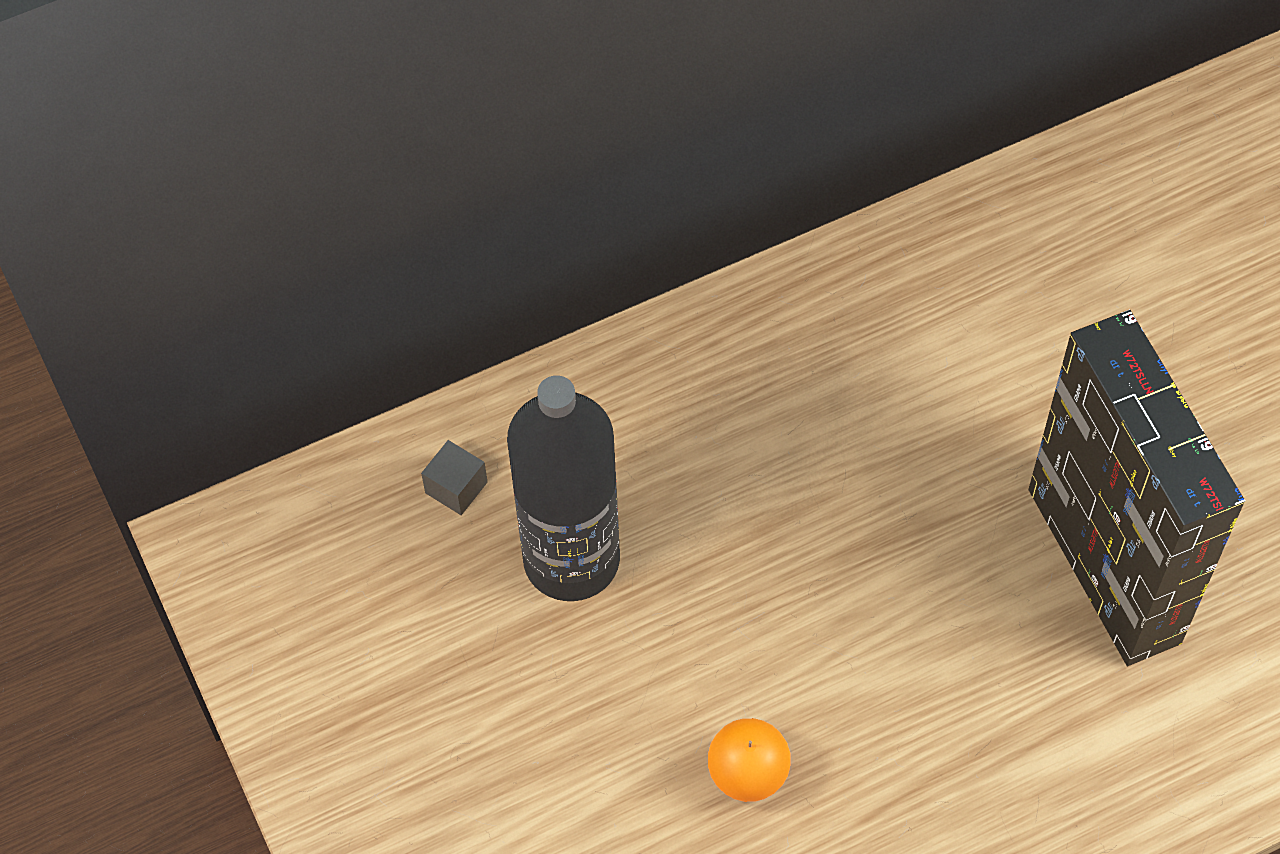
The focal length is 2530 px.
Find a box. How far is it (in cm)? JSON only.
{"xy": [1132, 488], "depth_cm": 205.7}
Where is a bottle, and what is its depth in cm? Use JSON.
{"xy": [565, 491], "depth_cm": 207.6}
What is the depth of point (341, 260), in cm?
234.4
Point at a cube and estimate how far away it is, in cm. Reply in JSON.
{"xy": [454, 477], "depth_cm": 228.5}
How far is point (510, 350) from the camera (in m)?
2.63
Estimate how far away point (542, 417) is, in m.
2.03
